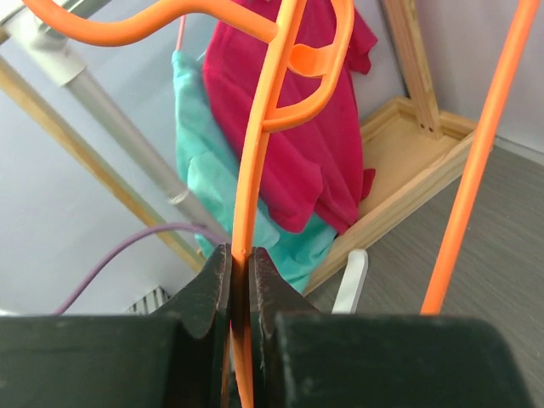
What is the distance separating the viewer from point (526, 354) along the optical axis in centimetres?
45.3

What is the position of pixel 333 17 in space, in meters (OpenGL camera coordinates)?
(0.098, 0.299, -0.598)

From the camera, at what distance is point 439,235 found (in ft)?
2.00

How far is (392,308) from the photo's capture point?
1.853 ft

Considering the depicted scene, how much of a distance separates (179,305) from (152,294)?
2.721 feet

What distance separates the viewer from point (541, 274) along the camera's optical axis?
0.50 meters

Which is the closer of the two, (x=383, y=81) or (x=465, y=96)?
(x=465, y=96)

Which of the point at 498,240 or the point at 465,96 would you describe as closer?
the point at 498,240

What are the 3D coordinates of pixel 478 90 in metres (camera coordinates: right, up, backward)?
(0.359, 0.198, -0.665)

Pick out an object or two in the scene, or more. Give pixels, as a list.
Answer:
- orange hanger (266, 127)

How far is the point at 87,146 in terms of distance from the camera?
49.1cm

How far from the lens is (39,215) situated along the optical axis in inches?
26.38

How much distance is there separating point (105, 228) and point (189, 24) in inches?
16.78

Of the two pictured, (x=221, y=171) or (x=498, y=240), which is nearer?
(x=221, y=171)

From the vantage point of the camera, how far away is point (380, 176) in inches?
29.33

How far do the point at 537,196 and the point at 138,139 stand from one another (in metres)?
0.59

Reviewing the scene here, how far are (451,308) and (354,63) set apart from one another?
46.8 cm

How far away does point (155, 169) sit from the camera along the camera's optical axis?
0.31 meters
